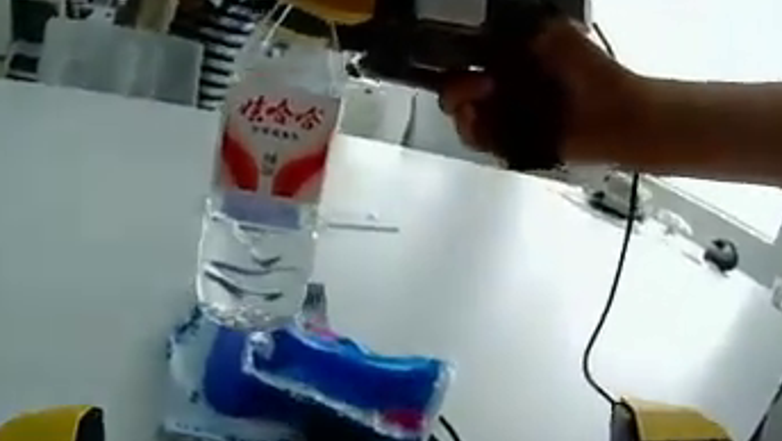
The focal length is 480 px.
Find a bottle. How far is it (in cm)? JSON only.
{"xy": [285, 101], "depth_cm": 19.2}
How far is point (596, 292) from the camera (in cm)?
73.3
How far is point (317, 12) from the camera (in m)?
0.196
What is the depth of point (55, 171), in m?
0.544
